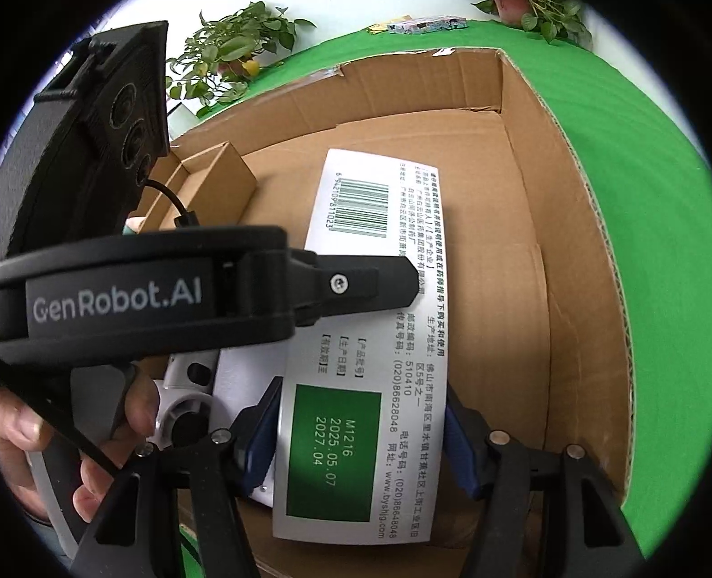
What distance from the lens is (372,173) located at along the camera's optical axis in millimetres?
127

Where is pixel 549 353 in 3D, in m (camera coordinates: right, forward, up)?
(0.089, 0.103, -0.028)

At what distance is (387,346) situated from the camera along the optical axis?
99 mm

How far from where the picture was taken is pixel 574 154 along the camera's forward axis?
0.069 meters

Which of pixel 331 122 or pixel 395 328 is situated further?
pixel 331 122

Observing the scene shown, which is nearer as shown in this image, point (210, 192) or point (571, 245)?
point (571, 245)

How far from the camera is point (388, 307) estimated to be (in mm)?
98

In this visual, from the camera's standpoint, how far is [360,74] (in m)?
0.192

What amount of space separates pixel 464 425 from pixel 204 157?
10.40 inches

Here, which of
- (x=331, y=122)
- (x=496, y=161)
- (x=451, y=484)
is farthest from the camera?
(x=331, y=122)

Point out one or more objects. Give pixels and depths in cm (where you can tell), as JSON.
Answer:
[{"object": "green mat", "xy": [651, 177]}, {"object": "small brown cardboard insert", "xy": [218, 177], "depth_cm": 18.0}]

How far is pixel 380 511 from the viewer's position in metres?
0.077

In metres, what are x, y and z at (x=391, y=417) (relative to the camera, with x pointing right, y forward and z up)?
(0.012, 0.090, -0.045)

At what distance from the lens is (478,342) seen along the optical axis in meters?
0.118

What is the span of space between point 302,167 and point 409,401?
0.214 metres

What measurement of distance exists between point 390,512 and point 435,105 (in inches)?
11.36

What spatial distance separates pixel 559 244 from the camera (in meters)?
0.096

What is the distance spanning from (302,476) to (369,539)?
37 millimetres
